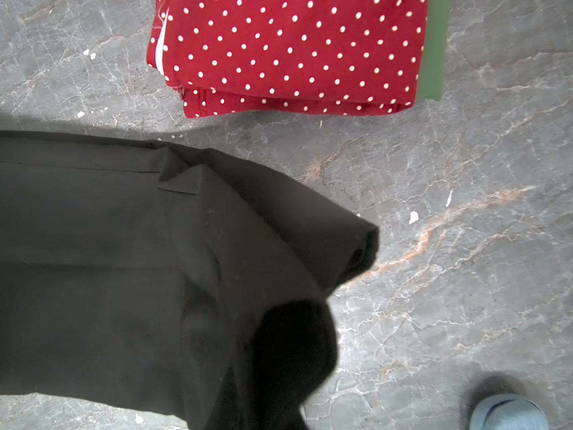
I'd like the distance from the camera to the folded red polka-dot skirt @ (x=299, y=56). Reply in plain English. The folded red polka-dot skirt @ (x=299, y=56) appears at a camera distance of 0.167 metres.
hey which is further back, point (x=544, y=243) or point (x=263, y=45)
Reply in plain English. Seen from the camera, of point (x=544, y=243) and point (x=263, y=45) the further one is point (x=544, y=243).
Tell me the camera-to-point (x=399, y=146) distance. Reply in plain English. The range from the camera to point (x=399, y=146) is 0.226 metres.
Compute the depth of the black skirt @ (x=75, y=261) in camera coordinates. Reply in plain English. The distance from the camera to the black skirt @ (x=75, y=261) is 0.215 metres.
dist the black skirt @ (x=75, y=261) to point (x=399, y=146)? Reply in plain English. The distance separating the black skirt @ (x=75, y=261) and point (x=399, y=146) is roughly 0.322 metres.
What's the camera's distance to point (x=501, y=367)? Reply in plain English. The estimated depth of point (x=501, y=367) from the camera is 0.245 metres.
